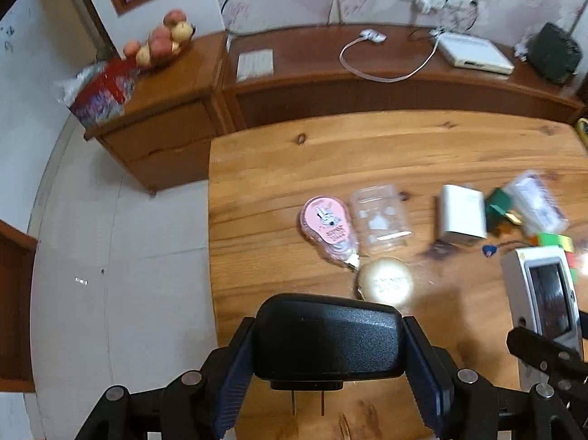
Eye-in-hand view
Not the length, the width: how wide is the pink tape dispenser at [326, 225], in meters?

Approx. 0.038m.

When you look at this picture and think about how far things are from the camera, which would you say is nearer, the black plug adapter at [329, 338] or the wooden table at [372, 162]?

The black plug adapter.

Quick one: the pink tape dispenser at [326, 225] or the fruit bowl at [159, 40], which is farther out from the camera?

The fruit bowl.

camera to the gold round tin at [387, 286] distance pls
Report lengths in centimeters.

Approx. 23.7cm.

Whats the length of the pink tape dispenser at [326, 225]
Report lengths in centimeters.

Approx. 6.8cm.

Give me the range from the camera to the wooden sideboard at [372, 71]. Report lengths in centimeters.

Approx. 75.8cm.

